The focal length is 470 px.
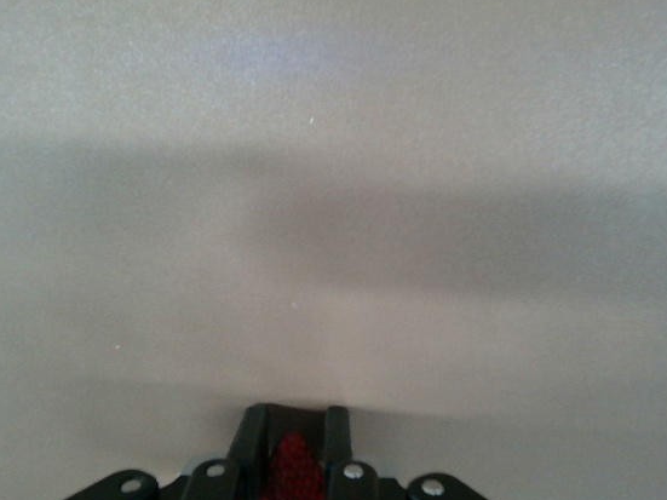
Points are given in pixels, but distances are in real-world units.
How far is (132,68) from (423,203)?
0.092m

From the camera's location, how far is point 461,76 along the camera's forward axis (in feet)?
0.425

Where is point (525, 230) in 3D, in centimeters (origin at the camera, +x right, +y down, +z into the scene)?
(5.6, -0.6, 13.7)

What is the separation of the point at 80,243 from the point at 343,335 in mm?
88

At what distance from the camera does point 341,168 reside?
0.449ft

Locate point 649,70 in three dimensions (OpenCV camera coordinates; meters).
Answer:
(0.084, -0.048, 0.126)

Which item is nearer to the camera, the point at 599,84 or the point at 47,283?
the point at 599,84

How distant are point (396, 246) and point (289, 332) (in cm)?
4.3

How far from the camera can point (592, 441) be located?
151 mm

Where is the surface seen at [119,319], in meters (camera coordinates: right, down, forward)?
(-0.070, 0.023, 0.151)

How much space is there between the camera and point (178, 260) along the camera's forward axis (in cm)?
14.6

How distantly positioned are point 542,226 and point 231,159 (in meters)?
0.093

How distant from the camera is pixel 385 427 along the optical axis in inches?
6.06

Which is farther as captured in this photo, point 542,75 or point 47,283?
point 47,283

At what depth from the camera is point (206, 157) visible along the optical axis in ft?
0.454

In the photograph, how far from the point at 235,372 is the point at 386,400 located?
5.1 cm

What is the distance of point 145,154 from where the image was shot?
139 mm

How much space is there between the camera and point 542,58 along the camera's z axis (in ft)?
0.417

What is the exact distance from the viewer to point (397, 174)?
0.447 feet

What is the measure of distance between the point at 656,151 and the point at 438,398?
9.6cm
